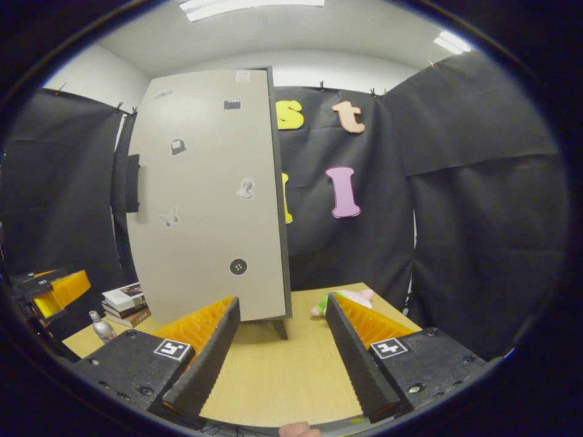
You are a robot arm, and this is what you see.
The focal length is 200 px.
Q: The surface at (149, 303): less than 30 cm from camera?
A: No
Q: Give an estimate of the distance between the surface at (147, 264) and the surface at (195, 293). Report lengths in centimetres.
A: About 14.6 cm
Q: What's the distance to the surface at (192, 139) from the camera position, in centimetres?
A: About 38.0 cm
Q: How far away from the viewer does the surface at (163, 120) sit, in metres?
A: About 0.361 m
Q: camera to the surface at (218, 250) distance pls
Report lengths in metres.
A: About 0.400 m
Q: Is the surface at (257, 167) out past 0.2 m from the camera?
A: Yes
